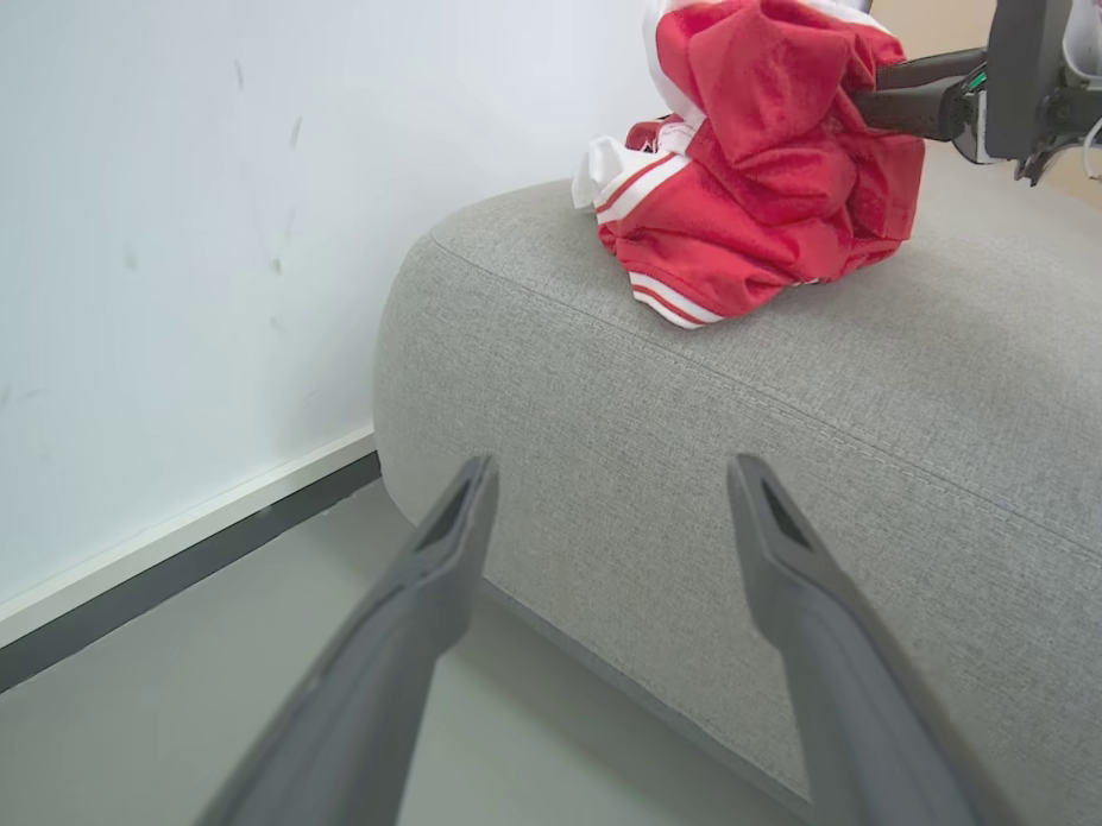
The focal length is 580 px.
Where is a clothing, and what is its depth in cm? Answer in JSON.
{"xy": [761, 178], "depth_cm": 28.8}
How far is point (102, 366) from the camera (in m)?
0.360
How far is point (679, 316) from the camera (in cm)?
29.4
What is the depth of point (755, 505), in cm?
10.0
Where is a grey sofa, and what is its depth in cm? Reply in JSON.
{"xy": [857, 417], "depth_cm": 27.6}
